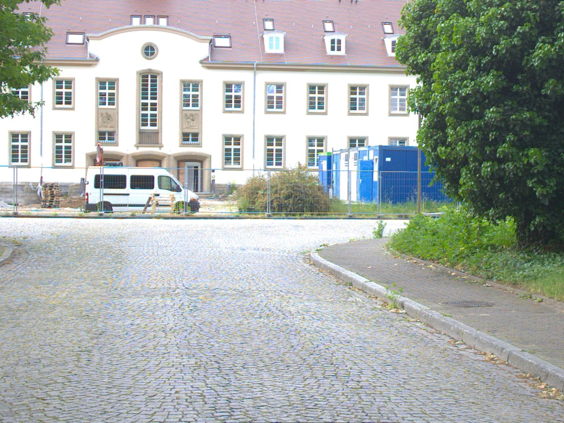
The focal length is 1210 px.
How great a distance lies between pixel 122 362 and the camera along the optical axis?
10405 mm

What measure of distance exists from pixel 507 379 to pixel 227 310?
4946mm

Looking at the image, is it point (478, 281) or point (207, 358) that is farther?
point (478, 281)

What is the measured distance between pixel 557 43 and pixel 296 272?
6.65 meters

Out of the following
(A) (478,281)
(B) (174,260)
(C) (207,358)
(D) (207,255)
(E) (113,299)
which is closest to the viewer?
(C) (207,358)

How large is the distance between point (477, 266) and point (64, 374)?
11.1 metres

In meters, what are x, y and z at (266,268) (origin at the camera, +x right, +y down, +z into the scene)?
(-0.29, 1.05, 22.43)

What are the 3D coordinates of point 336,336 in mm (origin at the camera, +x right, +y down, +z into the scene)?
(565, 1284, 12446)

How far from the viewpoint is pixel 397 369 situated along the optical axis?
10.3 metres

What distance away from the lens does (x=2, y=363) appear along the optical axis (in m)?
10.7

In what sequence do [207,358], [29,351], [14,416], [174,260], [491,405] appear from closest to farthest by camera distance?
[14,416] < [491,405] < [207,358] < [29,351] < [174,260]

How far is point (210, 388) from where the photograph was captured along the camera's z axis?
30.0 ft

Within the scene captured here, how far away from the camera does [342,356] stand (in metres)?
10.9

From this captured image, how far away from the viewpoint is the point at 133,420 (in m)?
7.90

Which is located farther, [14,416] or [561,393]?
[561,393]

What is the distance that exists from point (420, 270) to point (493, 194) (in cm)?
230

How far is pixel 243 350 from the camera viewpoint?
433 inches

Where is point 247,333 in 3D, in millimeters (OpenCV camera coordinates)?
(-359, 1249, 12445)

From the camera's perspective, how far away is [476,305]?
15548 mm

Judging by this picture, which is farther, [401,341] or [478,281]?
[478,281]

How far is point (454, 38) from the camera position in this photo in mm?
19471

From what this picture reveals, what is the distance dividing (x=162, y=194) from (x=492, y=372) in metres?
43.7

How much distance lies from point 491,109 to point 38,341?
881cm
